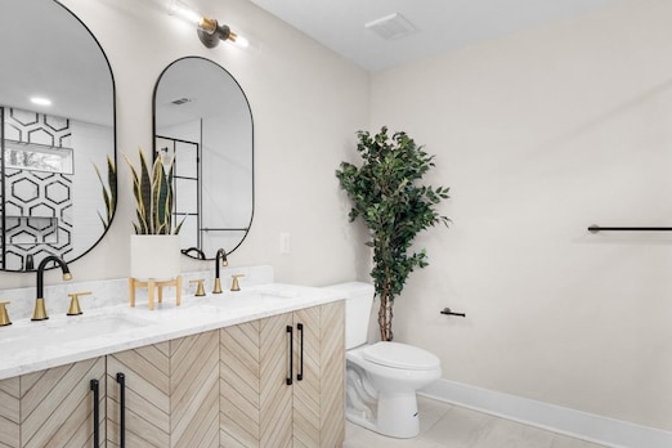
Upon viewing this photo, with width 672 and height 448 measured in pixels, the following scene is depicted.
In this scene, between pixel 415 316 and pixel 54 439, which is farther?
pixel 415 316

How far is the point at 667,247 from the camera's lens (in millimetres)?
2147

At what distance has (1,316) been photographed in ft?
4.23

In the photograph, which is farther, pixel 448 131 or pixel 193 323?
pixel 448 131

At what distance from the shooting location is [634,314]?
2228 mm

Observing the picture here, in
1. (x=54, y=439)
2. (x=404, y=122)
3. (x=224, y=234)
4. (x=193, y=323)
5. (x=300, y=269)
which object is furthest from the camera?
(x=404, y=122)

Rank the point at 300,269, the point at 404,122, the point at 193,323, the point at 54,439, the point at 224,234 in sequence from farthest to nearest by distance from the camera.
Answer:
the point at 404,122 → the point at 300,269 → the point at 224,234 → the point at 193,323 → the point at 54,439

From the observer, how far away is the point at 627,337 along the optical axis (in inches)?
88.4

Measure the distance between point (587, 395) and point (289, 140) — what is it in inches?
88.5

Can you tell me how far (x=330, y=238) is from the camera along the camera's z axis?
2780mm

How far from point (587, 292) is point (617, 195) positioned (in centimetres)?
57

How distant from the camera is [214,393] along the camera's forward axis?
137cm

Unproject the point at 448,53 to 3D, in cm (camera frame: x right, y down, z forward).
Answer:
(77, -117, 284)

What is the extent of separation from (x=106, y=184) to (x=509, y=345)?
2399mm

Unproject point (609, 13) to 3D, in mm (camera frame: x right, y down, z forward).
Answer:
(1514, -1166, 2295)

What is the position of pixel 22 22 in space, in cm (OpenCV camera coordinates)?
(-107, -69, 140)

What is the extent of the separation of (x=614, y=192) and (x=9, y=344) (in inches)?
109

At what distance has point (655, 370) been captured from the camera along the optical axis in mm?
2171

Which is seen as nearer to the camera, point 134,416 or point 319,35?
point 134,416

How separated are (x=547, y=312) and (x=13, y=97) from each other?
2.76m

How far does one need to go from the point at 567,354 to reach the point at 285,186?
6.28 ft

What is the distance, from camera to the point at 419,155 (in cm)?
277

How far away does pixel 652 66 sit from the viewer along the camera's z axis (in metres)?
2.18
